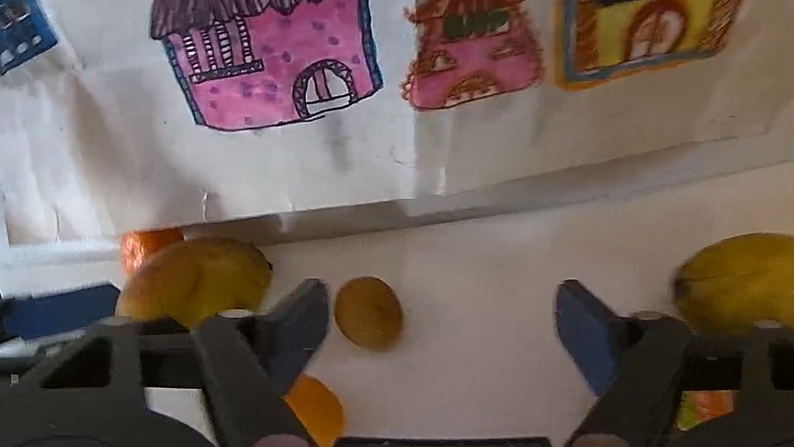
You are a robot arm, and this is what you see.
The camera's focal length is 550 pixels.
How wide does the small kiwi measure?
3.2 cm
Can you measure the green-yellow pear at (753, 289) to the small kiwi at (368, 311)?
14.6 cm
